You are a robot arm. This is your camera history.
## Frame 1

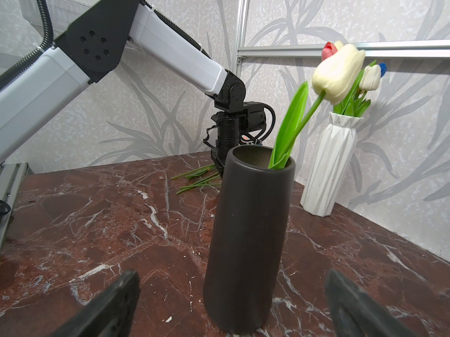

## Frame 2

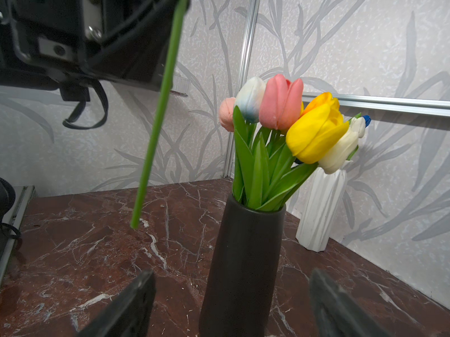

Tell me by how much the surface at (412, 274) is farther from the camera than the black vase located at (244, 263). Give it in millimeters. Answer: 260 mm
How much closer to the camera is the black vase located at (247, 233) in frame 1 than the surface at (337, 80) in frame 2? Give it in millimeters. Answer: 405 mm
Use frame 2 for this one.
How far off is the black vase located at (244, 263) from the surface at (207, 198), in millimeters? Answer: 493 mm
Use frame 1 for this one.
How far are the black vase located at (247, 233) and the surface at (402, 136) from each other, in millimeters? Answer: 520 mm
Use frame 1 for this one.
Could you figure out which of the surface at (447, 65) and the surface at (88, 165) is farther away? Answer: the surface at (88, 165)
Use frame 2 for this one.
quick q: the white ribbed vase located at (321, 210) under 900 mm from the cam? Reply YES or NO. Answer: YES
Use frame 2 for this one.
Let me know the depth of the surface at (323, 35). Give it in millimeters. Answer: 620 mm
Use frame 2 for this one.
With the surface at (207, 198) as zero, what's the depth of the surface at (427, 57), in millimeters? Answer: -256 mm
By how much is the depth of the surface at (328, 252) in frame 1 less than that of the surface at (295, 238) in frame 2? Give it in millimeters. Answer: 165 mm
